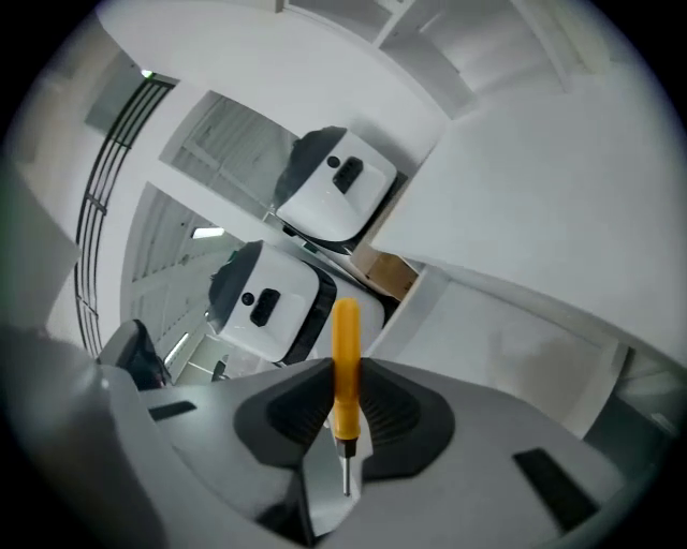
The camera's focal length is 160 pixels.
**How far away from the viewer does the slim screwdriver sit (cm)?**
Seen from the camera, the slim screwdriver lies at a depth of 10.2 cm.

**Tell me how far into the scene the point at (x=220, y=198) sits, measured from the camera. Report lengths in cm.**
The point at (x=220, y=198) appears at a camera distance of 103.1 cm.

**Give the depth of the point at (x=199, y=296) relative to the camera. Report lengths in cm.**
The camera is separated from the point at (x=199, y=296) by 361.0 cm.

